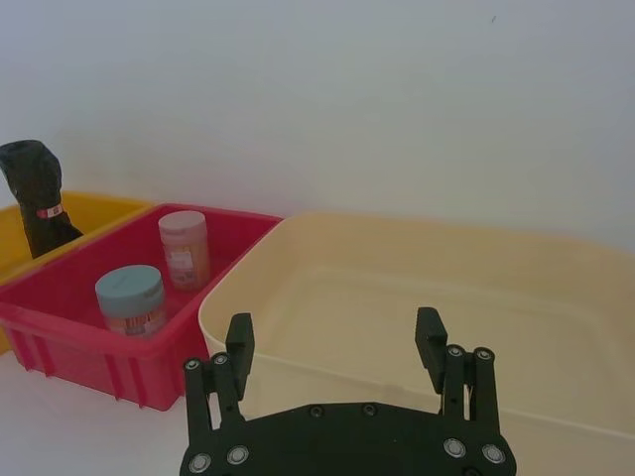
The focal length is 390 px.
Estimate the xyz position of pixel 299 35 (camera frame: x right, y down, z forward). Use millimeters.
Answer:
(-20, -206, 394)

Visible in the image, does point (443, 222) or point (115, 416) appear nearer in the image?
point (115, 416)

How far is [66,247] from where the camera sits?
392 millimetres

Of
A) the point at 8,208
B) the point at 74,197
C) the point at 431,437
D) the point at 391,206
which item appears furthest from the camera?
the point at 74,197

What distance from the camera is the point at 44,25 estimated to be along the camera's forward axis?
18.34 inches

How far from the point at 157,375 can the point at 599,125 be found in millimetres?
433

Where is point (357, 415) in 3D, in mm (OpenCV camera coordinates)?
(11, 51, 112)

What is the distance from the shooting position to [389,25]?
0.364 m

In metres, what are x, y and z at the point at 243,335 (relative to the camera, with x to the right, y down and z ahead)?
(-0.031, 0.040, 0.161)

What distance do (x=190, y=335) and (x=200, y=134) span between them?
0.895 ft

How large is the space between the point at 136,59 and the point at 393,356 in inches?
17.23

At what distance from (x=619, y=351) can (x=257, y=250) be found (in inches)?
13.60

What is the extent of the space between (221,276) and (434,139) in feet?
0.820

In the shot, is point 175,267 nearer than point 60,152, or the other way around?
point 175,267

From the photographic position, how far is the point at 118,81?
47.2 centimetres

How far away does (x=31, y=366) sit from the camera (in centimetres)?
33.4

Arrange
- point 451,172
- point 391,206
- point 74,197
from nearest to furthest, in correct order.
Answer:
point 451,172 → point 391,206 → point 74,197

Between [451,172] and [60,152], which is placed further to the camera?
[60,152]

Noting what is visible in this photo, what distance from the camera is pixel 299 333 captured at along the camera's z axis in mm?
387

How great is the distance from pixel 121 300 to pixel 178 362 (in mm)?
64

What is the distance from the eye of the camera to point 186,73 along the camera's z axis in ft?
1.465

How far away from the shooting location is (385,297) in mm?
439

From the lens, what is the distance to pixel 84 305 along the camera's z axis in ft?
1.316
